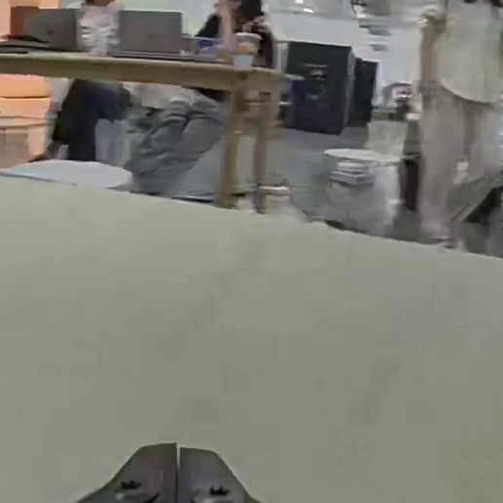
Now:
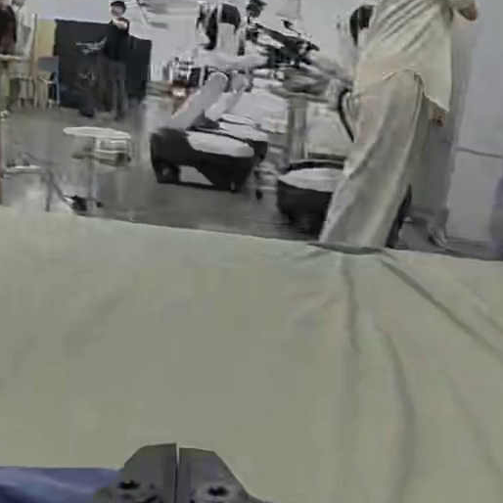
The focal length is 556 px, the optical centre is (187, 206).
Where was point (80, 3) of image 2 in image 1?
[302, 25]
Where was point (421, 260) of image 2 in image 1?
out of view
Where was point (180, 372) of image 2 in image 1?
out of view
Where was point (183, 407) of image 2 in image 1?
out of view
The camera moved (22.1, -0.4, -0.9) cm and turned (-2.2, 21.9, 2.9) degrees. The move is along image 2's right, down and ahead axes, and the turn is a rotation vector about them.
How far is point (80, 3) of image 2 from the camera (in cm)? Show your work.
Match in image 1: (302, 25)
Lens distortion: too large to triangulate
Depth ≈ 818.8 cm
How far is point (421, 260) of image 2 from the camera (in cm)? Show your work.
Match in image 1: out of view, so can't triangulate
Depth ≈ 92.7 cm
